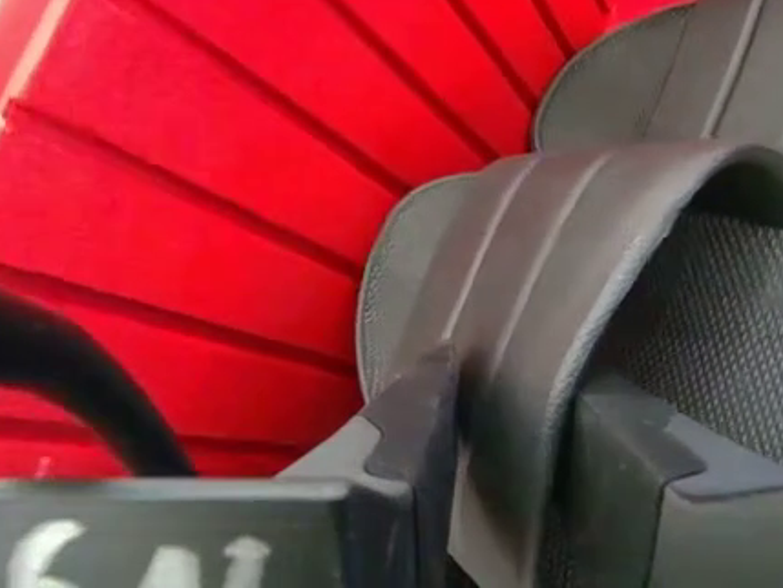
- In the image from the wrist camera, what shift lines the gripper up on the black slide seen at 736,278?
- 0.054 m right; 0.008 m up
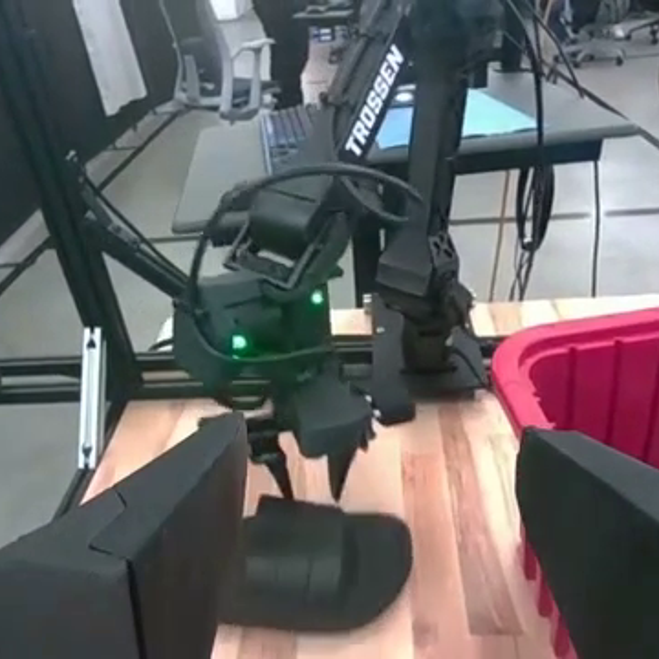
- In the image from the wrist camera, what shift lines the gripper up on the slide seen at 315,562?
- 0.016 m left; 0.282 m down
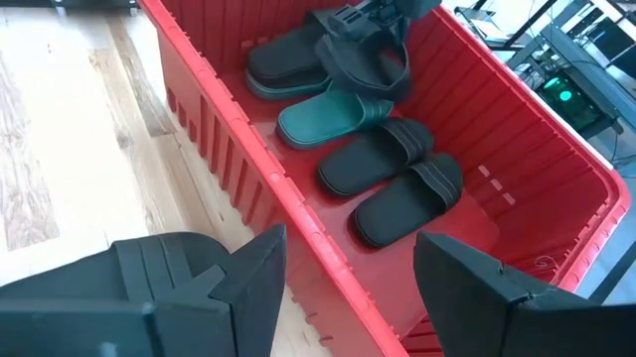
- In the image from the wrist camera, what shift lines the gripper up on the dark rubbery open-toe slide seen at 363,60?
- 0.053 m right; 0.055 m up
